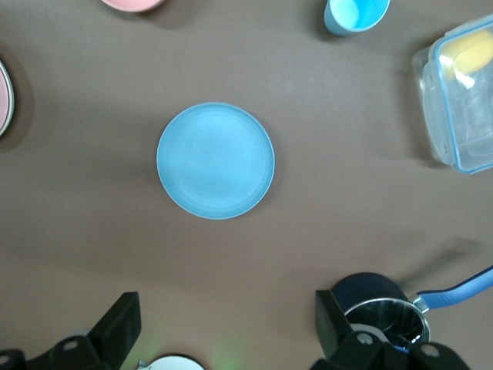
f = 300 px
<question>Set the gripper width for the blue plate at pixel (216,161): how wide is it (cm)?</question>
<answer>Approximately 20.3 cm.</answer>
<question>Give me the depth of the blue plate at pixel (216,161). (in cm)</question>
<answer>Roughly 52.1 cm.</answer>
